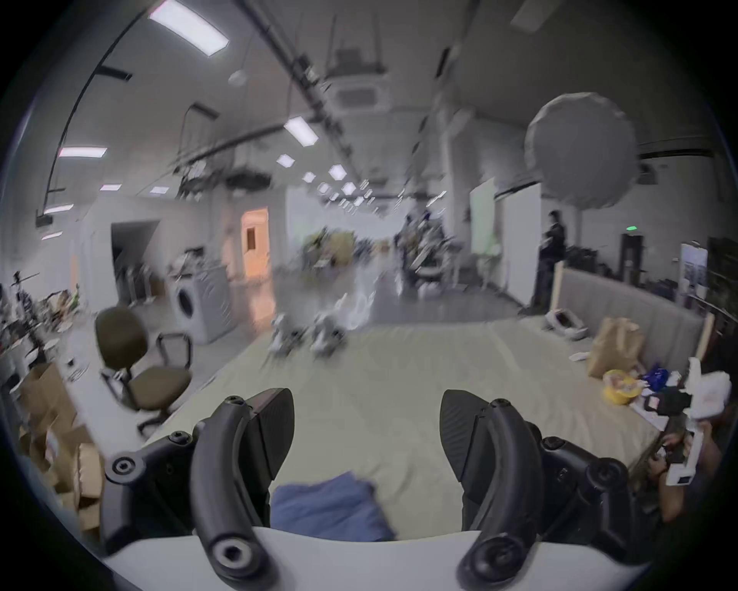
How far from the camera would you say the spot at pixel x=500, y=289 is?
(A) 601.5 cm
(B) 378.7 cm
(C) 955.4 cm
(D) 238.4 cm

B

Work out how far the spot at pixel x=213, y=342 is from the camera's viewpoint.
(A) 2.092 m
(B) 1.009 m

A

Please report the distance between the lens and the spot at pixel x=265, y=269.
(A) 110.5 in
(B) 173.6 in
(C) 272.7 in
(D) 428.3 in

C

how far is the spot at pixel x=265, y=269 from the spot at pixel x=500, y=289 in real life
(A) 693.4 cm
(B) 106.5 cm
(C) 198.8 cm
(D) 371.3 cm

A

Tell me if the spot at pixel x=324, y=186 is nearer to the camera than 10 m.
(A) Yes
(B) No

A

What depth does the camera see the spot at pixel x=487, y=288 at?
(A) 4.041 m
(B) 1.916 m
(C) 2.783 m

A

